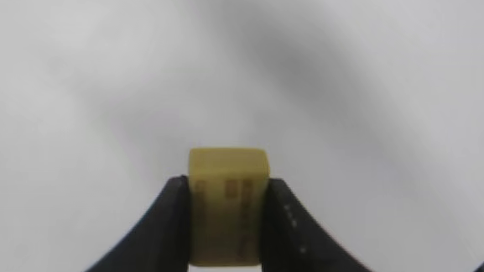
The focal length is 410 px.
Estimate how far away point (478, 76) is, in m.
0.21
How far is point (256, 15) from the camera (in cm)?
19.4
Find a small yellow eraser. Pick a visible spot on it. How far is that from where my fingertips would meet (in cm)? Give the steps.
Where the fingertips would meet: at (226, 220), depth: about 12.0 cm
Small yellow eraser: at (226, 164), depth: about 10.9 cm
Forward = object depth - fingertip depth = 10.9 - 12.0 = -1.1 cm
Right of the fingertips: about 0.0 cm
Down from the fingertips: about -1.8 cm
Distance = sqrt(forward^2 + right^2 + down^2) = sqrt((-1.1)^2 + 0.0^2 + (-1.8)^2) = 2.1 cm
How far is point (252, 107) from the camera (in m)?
0.20
